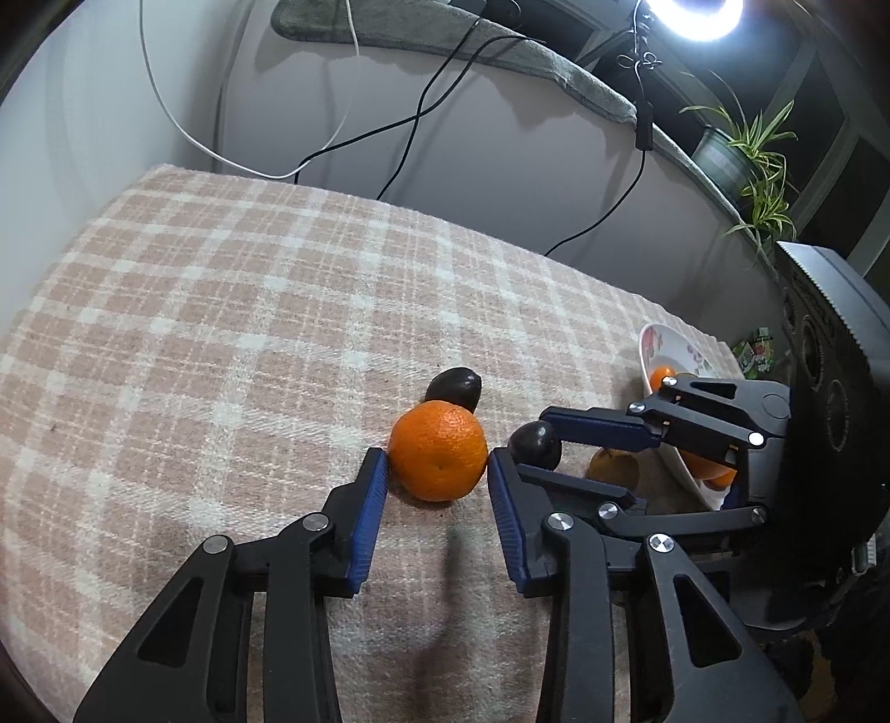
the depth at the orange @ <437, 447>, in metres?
0.110 m
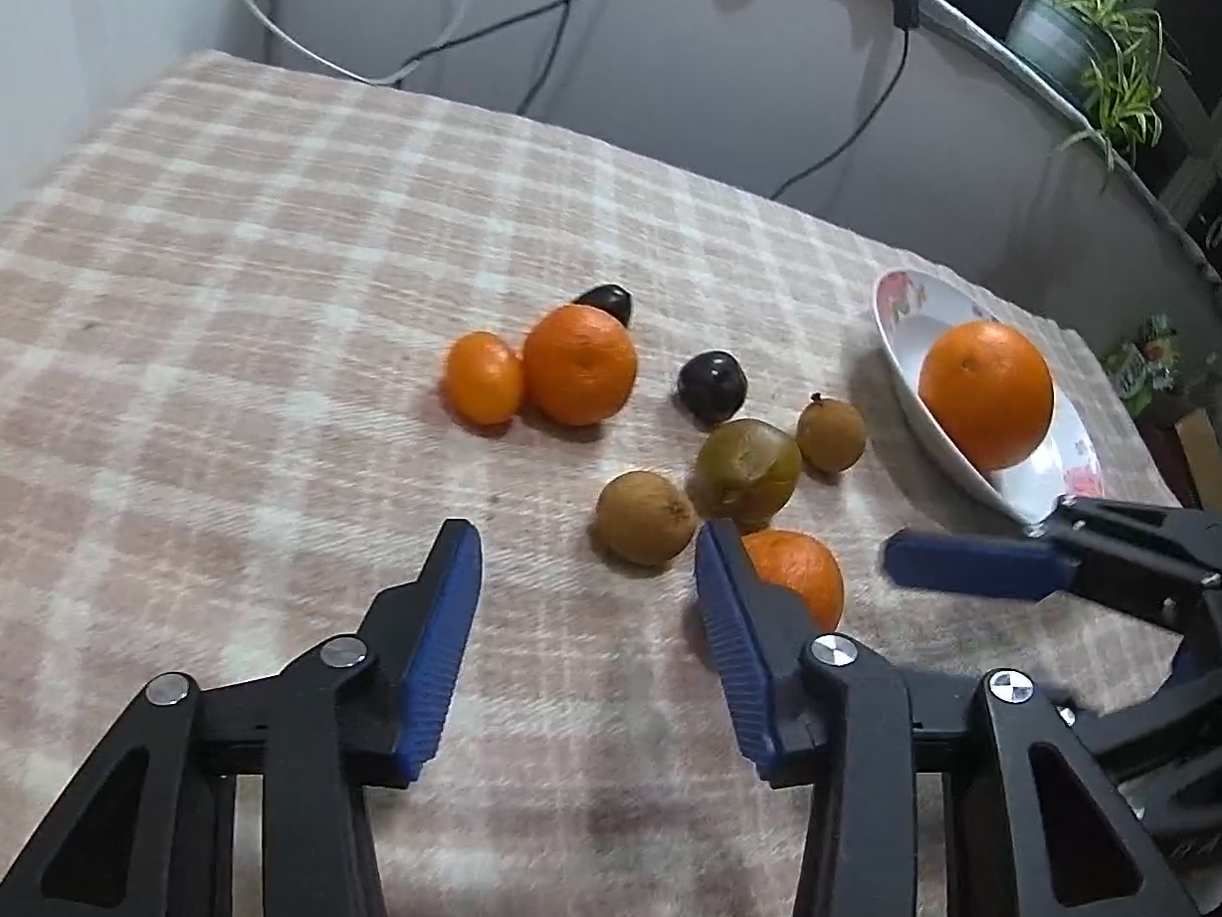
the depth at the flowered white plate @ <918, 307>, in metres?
0.307 m
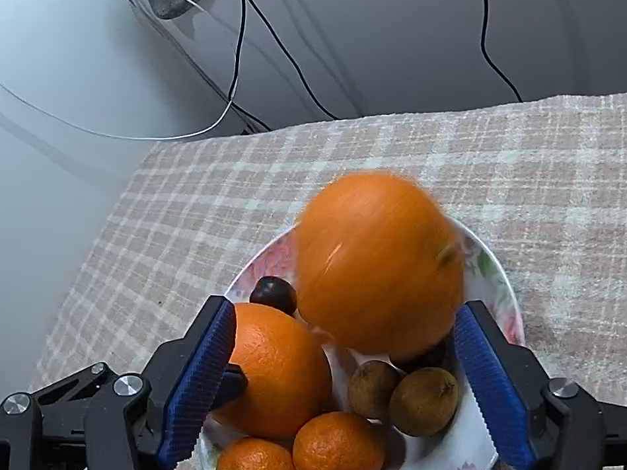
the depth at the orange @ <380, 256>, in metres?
0.128 m
